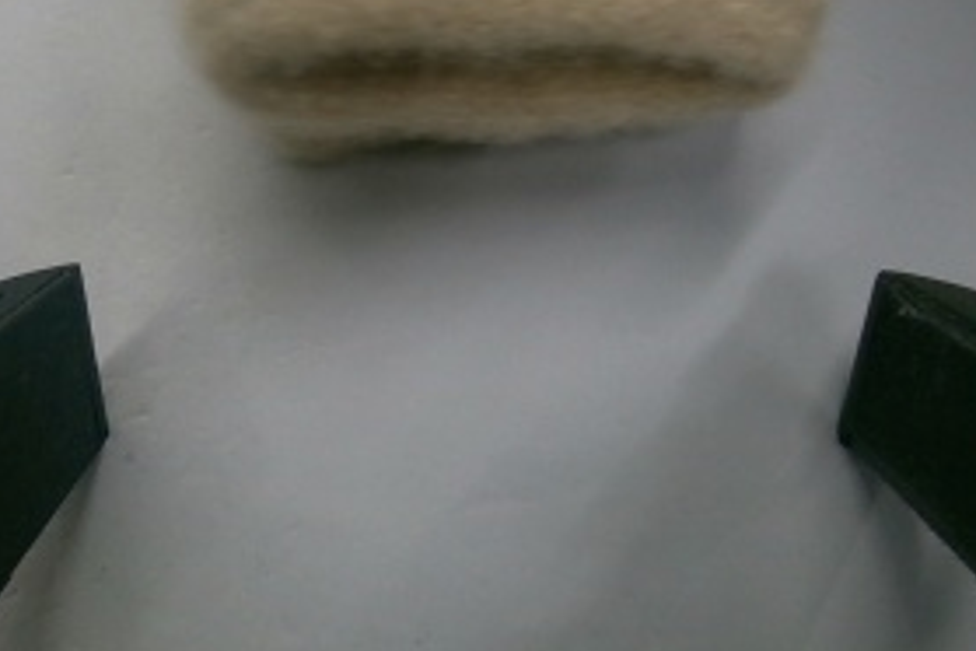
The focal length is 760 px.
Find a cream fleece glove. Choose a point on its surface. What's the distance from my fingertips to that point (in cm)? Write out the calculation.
Where the fingertips would meet: pixel (492, 358), depth ≈ 11.2 cm
Cream fleece glove: pixel (477, 19), depth ≈ 7.8 cm
Ahead = object depth − fingertip depth = 7.8 − 11.2 = -3.4 cm
Right of the fingertips ≈ -0.5 cm
Down from the fingertips ≈ -3.7 cm
Total distance = √(ahead² + right² + down²) = √((-3.4)² + (-0.5)² + (-3.7)²) = 5.0 cm
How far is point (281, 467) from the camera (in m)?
0.092
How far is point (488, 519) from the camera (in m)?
0.090
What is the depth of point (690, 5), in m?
0.077
